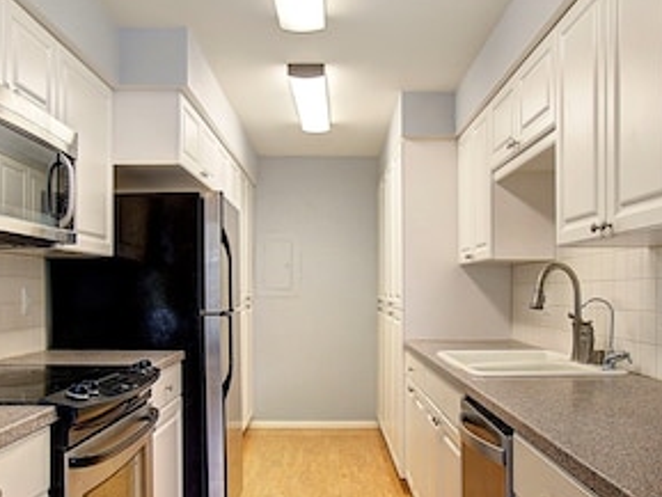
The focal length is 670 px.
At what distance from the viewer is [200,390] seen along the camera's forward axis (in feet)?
9.75

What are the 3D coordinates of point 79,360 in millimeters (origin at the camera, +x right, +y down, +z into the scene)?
(-970, 438, 2569)

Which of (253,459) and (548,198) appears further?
(253,459)

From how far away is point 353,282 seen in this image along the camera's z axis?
5.66 metres

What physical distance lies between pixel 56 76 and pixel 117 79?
24.3 inches

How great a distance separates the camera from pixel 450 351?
305cm

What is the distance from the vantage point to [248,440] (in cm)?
507

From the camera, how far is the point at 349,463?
4391mm

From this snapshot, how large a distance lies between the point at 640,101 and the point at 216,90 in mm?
2581

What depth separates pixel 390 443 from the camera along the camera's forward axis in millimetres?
4325

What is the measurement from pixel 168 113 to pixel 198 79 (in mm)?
299

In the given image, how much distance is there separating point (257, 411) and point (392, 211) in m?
2.26

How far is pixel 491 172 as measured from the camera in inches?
123

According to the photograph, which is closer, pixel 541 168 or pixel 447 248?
pixel 541 168

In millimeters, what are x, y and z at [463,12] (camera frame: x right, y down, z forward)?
(561, -987, 2853)

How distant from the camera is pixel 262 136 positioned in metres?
5.11

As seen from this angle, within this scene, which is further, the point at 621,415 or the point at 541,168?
the point at 541,168

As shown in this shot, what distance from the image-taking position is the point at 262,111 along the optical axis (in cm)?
440

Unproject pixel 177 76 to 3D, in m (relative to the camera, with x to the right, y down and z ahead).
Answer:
(-0.68, -0.76, 3.03)

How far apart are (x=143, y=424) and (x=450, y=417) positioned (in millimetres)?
1067

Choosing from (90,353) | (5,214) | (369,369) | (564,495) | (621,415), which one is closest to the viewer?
(564,495)

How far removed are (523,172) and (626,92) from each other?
1.24 meters

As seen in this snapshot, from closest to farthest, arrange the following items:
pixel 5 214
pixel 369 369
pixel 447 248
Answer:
pixel 5 214
pixel 447 248
pixel 369 369
